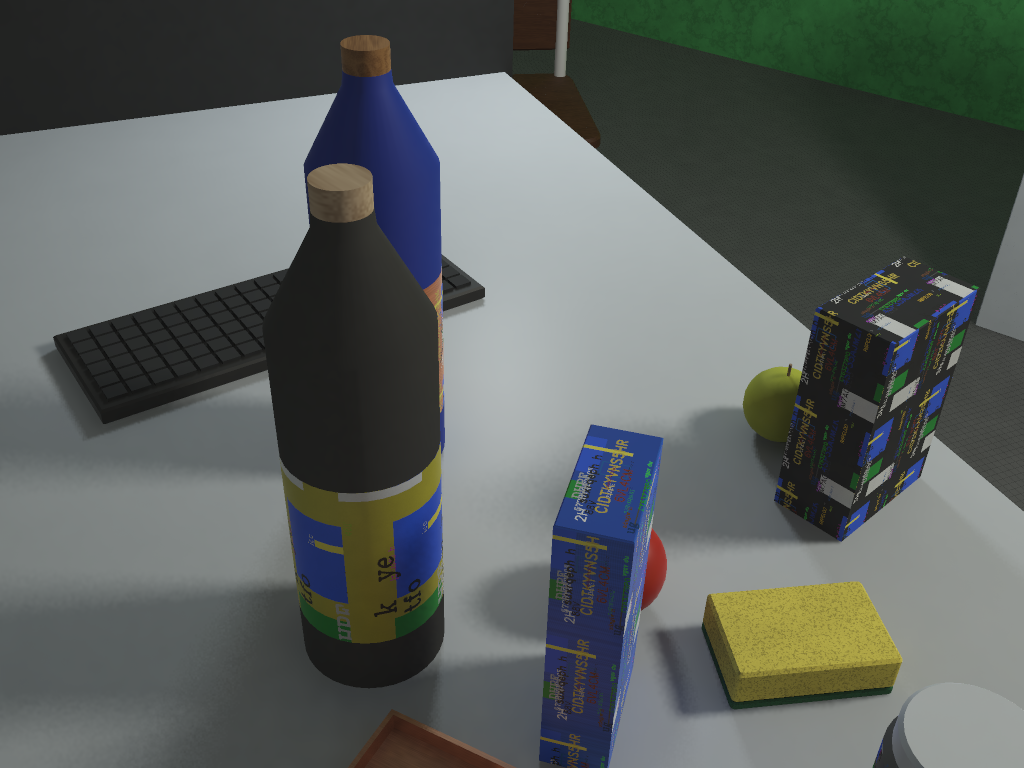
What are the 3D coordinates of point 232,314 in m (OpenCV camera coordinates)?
(-0.248, -0.062, 0.955)

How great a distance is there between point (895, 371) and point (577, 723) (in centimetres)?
29.8

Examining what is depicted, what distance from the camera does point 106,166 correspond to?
1.232 metres

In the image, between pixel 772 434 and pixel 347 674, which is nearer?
pixel 347 674

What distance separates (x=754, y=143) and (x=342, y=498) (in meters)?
3.162

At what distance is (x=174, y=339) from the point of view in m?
0.920

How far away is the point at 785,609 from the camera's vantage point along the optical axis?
0.661 metres

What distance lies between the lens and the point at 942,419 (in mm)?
2294

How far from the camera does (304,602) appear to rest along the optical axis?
627mm

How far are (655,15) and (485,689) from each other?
158.14 inches

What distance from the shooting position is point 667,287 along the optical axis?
103.7 centimetres

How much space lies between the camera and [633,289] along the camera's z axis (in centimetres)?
103.3

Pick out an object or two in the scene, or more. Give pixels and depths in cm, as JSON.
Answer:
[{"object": "box", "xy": [596, 594], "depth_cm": 51.8}, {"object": "bottle", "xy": [359, 440], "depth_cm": 53.5}]

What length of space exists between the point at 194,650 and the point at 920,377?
1.640 feet

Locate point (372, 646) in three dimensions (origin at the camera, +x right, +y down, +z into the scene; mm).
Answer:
(-81, 152, 623)

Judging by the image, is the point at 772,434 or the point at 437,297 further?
the point at 772,434

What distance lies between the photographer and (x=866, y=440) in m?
0.703

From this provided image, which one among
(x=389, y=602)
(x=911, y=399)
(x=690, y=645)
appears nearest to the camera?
(x=389, y=602)
